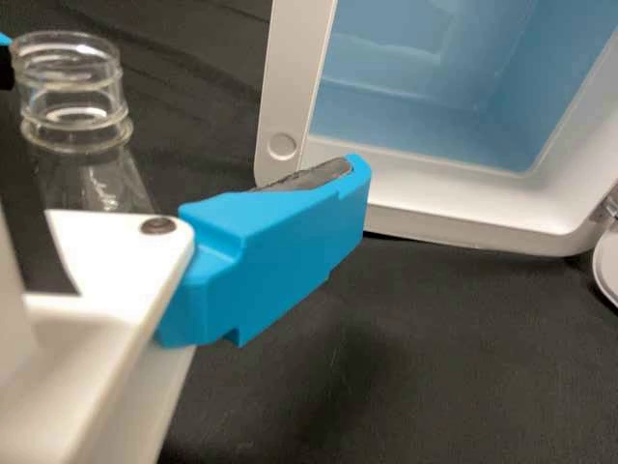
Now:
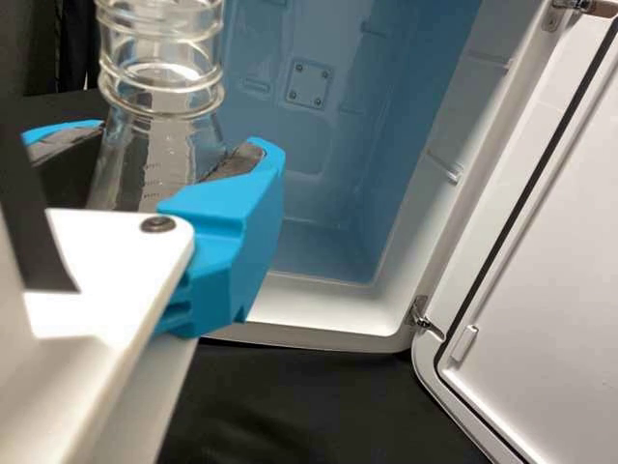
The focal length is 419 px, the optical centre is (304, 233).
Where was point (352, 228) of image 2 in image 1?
[493, 108]
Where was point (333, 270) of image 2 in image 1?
[474, 155]
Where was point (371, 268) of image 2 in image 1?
[528, 153]
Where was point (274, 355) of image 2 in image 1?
[411, 248]
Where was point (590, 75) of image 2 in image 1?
out of view
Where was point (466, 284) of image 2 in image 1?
out of view
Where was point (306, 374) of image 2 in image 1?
[453, 273]
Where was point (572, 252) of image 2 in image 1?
out of view
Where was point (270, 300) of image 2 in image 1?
[404, 183]
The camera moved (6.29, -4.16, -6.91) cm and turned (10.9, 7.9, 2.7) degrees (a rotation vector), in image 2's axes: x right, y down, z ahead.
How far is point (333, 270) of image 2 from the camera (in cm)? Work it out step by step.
Match in image 1: (474, 155)
Lens distortion: small
Without the rotation = (474, 155) rotated by (-10.9, -7.9, -2.7) degrees = (406, 231)
Disparity in x = 406 - 333 = 73 px
Pixels from centre = 406 - 304 = 102 px
Depth = (focal length × move right - pixels from centre × move ahead) / disparity = (419 × 6.29 - 102 × (-6.91)) / 73 = (2635.51 - (-704.82)) / 73 = 3340.33 / 73 = 45.8 cm
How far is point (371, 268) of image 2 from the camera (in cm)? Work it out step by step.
Match in image 1: (528, 153)
Lens distortion: small
Without the rotation = (528, 153) rotated by (-10.9, -7.9, -2.7) degrees = (453, 228)
Disparity in x = 453 - 371 = 82 px
Pixels from centre = 453 - 304 = 149 px
Depth = (focal length × move right - pixels from centre × move ahead) / disparity = (419 × 6.29 - 149 × (-6.91)) / 82 = (2635.51 - (-1029.59)) / 82 = 3665.1 / 82 = 44.7 cm
